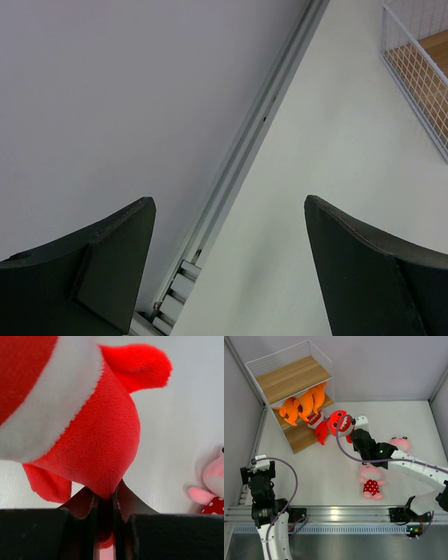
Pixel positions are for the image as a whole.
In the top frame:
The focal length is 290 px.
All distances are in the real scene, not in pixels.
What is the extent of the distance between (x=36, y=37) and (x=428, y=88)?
0.386 meters

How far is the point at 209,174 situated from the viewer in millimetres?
447

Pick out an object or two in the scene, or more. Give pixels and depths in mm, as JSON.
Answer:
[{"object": "metal rail", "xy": [241, 166], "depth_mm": 434}]

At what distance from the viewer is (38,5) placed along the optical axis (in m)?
0.221

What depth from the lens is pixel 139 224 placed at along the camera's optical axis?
12.6 centimetres

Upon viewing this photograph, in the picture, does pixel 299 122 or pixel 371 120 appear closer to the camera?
pixel 371 120

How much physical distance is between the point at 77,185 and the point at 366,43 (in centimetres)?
44.9

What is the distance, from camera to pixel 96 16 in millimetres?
257

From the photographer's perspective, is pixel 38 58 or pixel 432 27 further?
pixel 432 27

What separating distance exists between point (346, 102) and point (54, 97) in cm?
35.4

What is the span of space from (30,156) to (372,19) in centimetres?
51.5

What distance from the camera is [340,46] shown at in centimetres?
45.3

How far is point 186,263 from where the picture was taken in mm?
387

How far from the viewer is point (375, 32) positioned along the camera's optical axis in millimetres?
437

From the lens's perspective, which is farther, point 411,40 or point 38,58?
point 411,40

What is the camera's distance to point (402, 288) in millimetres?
63

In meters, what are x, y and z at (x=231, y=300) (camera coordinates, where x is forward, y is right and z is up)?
(0.325, 0.009, -0.151)

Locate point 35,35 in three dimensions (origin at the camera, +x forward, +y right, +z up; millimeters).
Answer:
(223, -149, 105)
